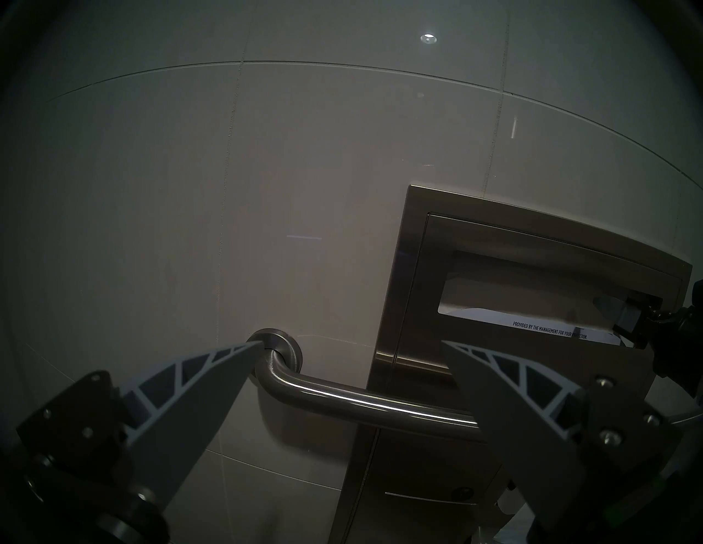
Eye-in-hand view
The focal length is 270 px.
The z-distance from the camera to the spot at pixel (590, 252) is 27.9 centimetres.
The depth of the spot at pixel (453, 27) is 25.2 centimetres.
The estimated depth of the spot at pixel (454, 399) from the camera is 34.3 centimetres.
The spot at pixel (148, 91) sits 30.8 centimetres from the camera.
The estimated depth of the spot at pixel (149, 82) from the camera is 30.4 centimetres.
A straight line from the spot at pixel (590, 252) to the spot at pixel (558, 256) would be 4.5 centimetres long.
The z-distance from the camera to the spot at pixel (558, 256) is 28.7 centimetres.
The range from the camera to the spot at pixel (346, 118) is 29.0 centimetres.
